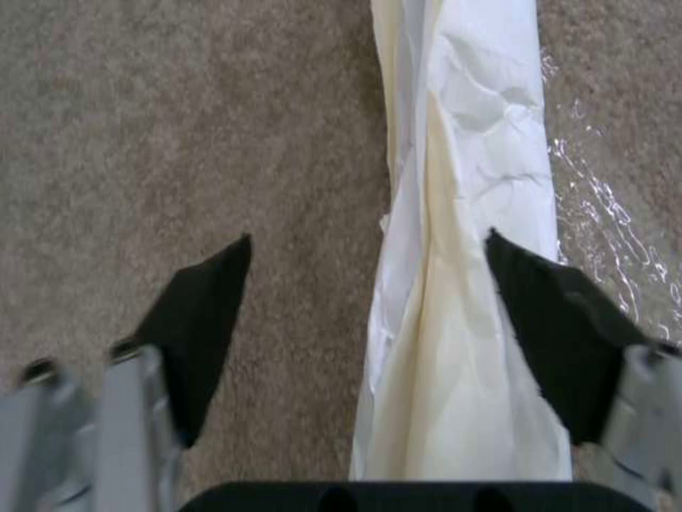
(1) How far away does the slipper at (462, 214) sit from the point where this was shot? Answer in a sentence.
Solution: The estimated depth of the slipper at (462, 214) from the camera is 123 millimeters.
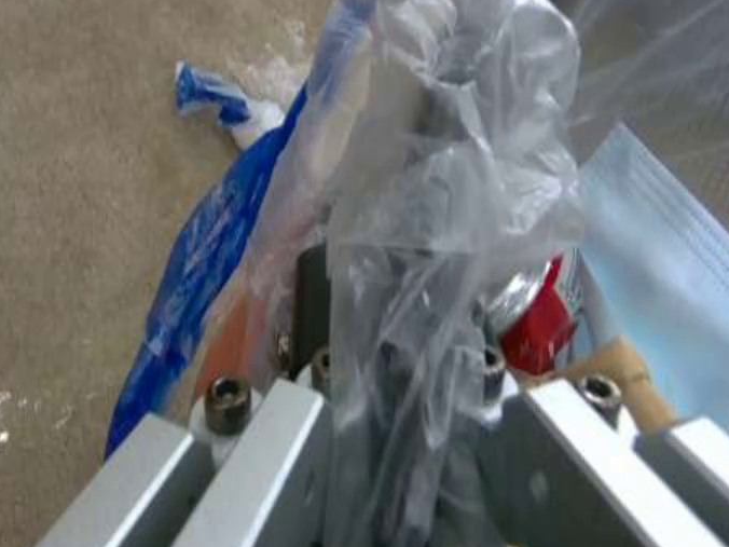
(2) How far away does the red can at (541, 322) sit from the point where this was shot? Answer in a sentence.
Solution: The estimated depth of the red can at (541, 322) from the camera is 137 millimeters.
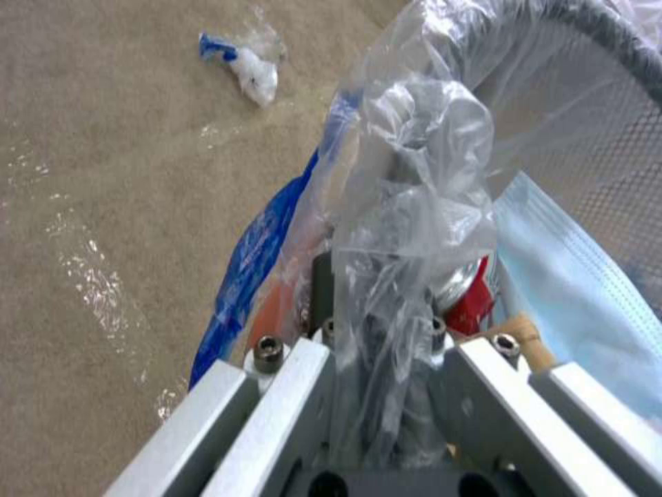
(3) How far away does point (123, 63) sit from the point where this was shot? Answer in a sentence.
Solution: The estimated depth of point (123, 63) from the camera is 596 millimeters.
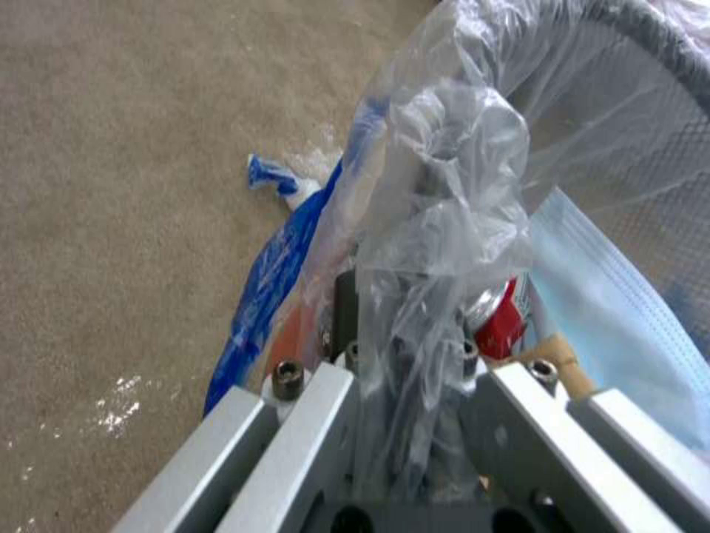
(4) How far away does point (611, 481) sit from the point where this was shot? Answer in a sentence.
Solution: The estimated depth of point (611, 481) from the camera is 59 millimeters.
